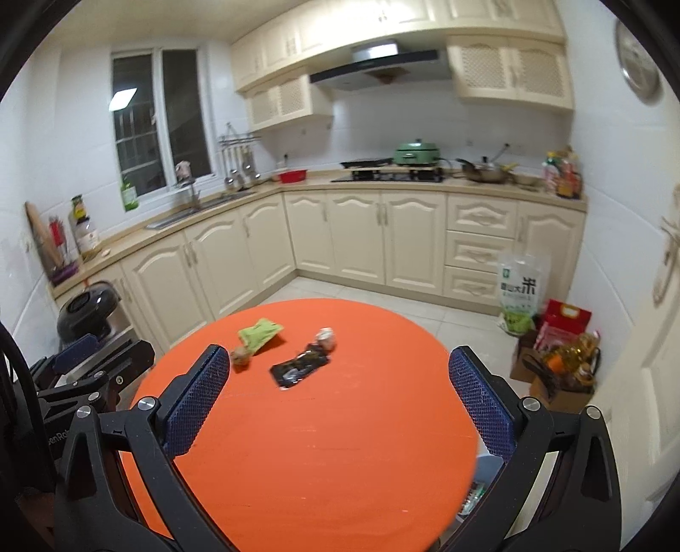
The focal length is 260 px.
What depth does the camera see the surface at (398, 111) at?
5.4 ft
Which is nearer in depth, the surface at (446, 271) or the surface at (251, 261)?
The surface at (446, 271)
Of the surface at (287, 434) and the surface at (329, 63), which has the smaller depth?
The surface at (287, 434)
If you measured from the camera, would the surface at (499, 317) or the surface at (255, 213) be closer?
The surface at (499, 317)
